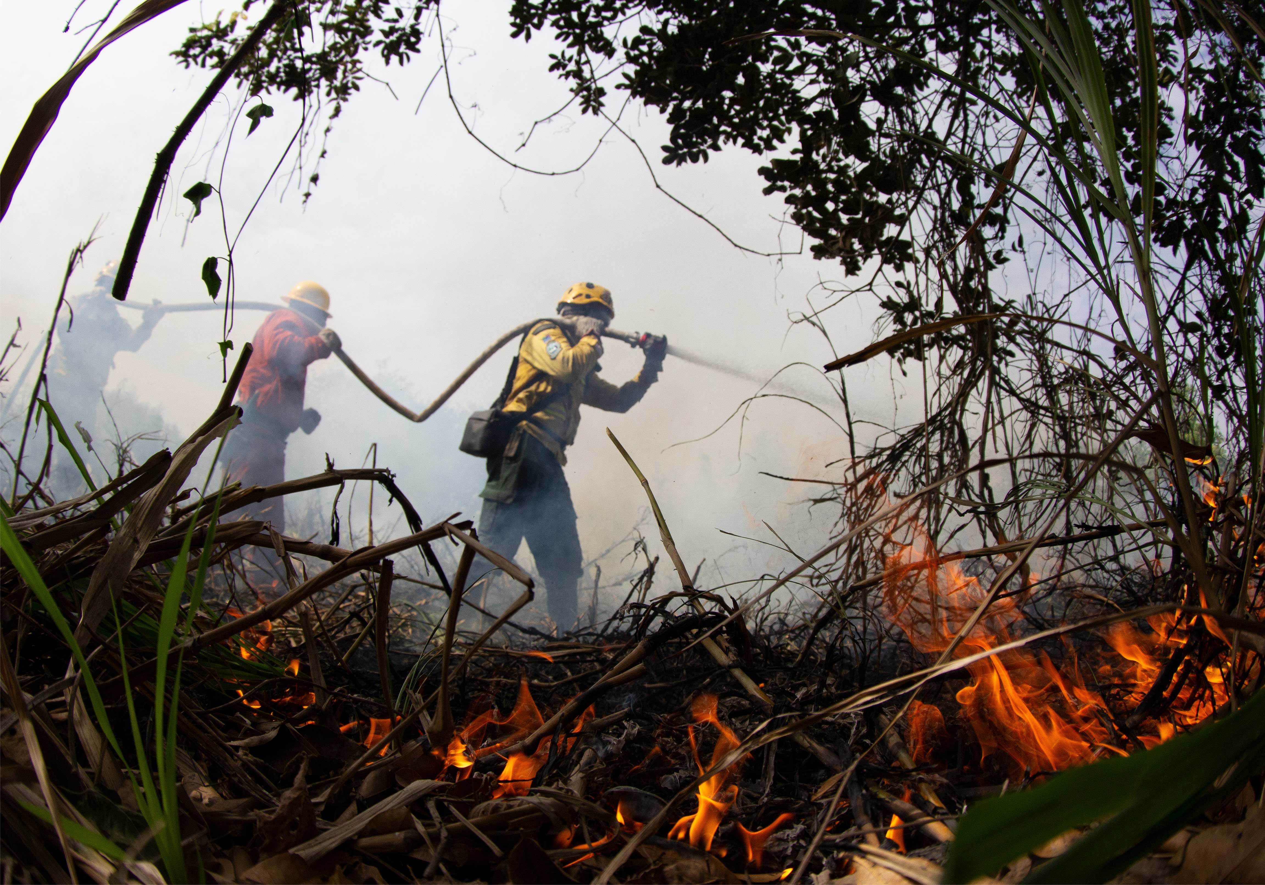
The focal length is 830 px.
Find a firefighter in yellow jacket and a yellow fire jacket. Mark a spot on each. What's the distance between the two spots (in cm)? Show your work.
Firefighter in yellow jacket: at (549, 435), depth ≈ 411.1 cm
Yellow fire jacket: at (568, 370), depth ≈ 409.8 cm
Difference in the image plane ≈ 33.4 cm
Depth difference = 411.1 - 409.8 = 1.3 cm
Distance = sqrt(difference in the image plane^2 + depth difference^2) = sqrt(33.4^2 + 1.3^2) = 33.4 cm
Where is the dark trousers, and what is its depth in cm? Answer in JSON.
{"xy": [537, 526], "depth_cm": 414.8}
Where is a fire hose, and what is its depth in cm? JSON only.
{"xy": [456, 382], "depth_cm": 474.7}
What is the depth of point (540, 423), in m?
4.117
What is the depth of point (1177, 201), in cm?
183.8
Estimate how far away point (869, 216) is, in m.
2.039
